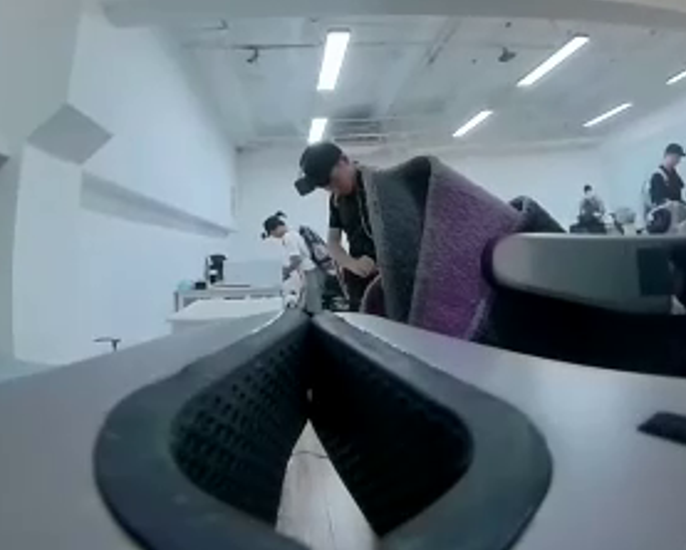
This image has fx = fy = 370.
- camera depth of the cloth near column 449, row 244 (millimeters): 167
- the point at column 598, row 288 vs the point at column 407, row 189 nearer camera: point at column 598, row 288
- depth of the point at column 427, row 189 (millimeters): 175
- the point at column 442, row 112 → the cloth near column 449, row 244 length (millimeters): 5200
